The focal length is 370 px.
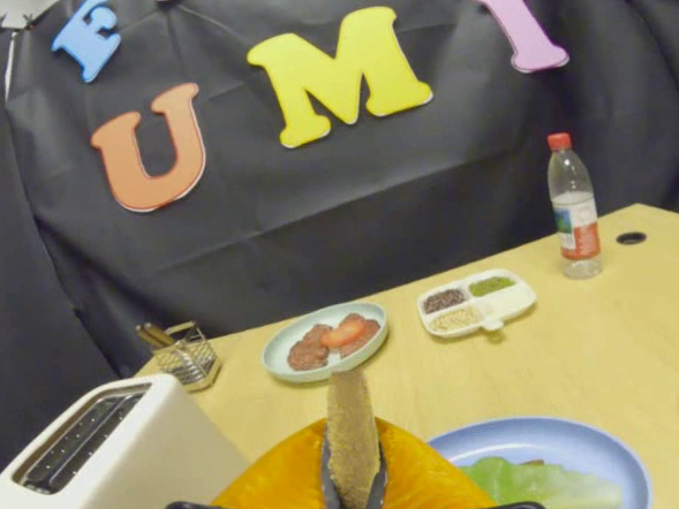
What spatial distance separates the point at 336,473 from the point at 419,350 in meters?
0.403

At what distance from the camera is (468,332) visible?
465 millimetres

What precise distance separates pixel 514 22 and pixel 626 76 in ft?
1.134

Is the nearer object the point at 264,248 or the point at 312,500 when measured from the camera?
the point at 312,500

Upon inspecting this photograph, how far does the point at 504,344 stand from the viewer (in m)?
0.409

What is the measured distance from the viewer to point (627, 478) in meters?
0.136

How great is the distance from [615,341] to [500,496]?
0.255 meters

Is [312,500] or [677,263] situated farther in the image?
[677,263]

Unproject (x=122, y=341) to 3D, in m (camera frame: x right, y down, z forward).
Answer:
(-0.624, 0.282, 0.902)

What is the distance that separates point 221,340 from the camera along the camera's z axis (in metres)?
0.762

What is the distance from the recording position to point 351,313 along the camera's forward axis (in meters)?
0.649

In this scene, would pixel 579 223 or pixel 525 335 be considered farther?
pixel 579 223

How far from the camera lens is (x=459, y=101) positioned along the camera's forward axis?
74.9 cm

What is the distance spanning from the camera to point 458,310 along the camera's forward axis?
1.731 feet

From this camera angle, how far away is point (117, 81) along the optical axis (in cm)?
76.0

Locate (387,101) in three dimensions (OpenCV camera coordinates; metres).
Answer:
(0.105, -0.398, 0.773)

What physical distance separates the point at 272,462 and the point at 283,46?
3.020 ft
